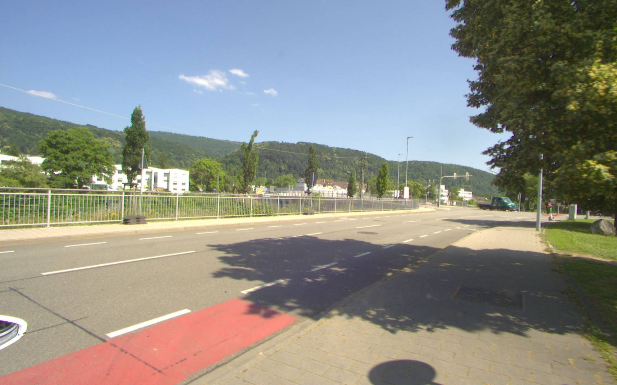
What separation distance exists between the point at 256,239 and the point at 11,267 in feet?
18.9

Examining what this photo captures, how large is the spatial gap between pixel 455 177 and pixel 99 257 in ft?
193

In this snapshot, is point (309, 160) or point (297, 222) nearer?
point (297, 222)

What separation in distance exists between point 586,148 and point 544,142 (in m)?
0.42

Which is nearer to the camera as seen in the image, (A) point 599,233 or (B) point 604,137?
(B) point 604,137

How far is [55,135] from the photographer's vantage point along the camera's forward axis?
247 ft

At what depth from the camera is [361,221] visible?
19598 mm

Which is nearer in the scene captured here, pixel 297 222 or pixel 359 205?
pixel 297 222

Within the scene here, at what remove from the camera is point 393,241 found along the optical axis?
37.5 ft

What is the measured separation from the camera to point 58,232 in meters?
9.78

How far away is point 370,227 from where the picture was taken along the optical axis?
1609 centimetres

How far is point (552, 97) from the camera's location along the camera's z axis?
3673 millimetres

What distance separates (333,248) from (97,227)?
8.13 metres

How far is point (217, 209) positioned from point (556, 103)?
61.7 feet

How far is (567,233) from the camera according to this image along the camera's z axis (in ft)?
49.2

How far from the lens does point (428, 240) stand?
12268 millimetres

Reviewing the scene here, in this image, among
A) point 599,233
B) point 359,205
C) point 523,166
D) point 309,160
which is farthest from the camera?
point 359,205

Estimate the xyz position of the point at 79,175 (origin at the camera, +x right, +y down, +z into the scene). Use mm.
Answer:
(-53765, -3909, 75446)

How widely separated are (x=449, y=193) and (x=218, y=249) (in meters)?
72.8

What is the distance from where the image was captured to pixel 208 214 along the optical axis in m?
16.7

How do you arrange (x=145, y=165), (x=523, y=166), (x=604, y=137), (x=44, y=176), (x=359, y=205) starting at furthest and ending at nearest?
1. (x=44, y=176)
2. (x=359, y=205)
3. (x=145, y=165)
4. (x=523, y=166)
5. (x=604, y=137)

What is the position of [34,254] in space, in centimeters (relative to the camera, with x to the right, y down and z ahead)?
(-582, 127, 680)

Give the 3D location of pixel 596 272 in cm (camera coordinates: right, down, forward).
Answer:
(577, 155, 635)
